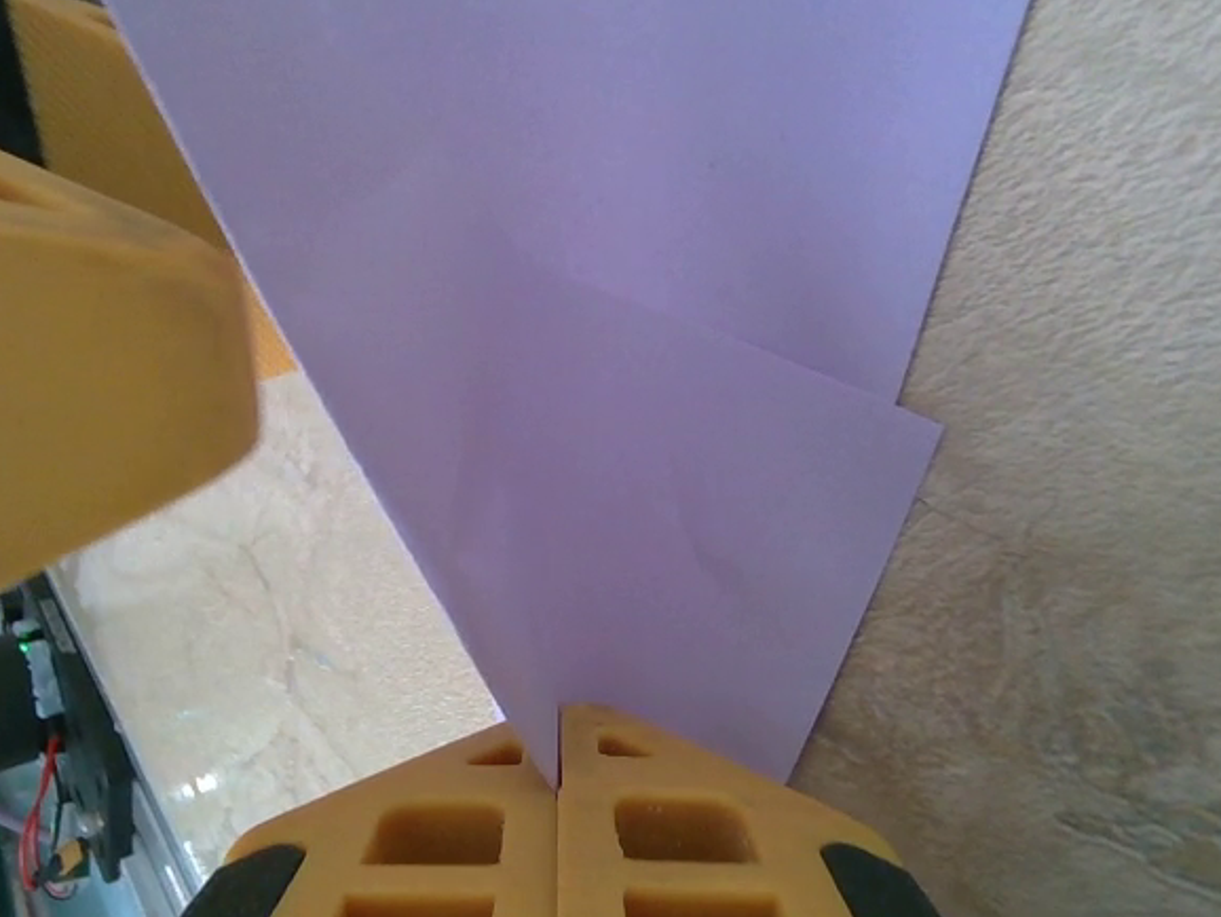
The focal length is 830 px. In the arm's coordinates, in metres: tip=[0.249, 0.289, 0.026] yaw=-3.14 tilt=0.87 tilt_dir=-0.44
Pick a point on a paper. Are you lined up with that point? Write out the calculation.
Paper: pixel (607, 265)
Where the gripper would land, going straight down: (630, 717)
Offset right in the image: about -0.005 m
Offset up in the image: about 0.054 m
Image right, in the arm's axes = (cos(yaw), sin(yaw)) = (cos(-3.14), sin(-3.14)) = (-1.000, -0.002)
Image up, in the arm's axes = (-sin(yaw), cos(yaw)) = (0.002, -1.000)
Move = offset right * image right + offset up * image up = -0.005 * (-1.000, -0.002) + 0.054 * (0.002, -1.000) = (0.005, -0.054) m
Goal = tip + move = (0.249, 0.289) + (0.005, -0.054) = (0.254, 0.235) m
Distance to move = sqrt(0.005^2 + (-0.054)^2) = 0.054 m
Lined up (within 0.02 m)? 0.054 >= 0.02, so no
